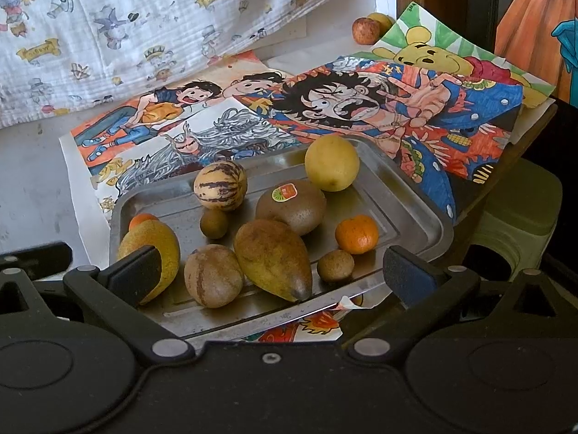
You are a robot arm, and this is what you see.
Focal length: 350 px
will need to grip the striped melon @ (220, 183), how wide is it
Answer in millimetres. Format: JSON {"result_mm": 52}
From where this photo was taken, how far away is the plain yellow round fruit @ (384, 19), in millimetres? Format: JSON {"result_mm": 733}
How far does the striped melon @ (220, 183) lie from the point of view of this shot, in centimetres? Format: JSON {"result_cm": 32.5}
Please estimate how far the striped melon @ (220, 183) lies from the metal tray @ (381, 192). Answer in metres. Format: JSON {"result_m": 0.165}
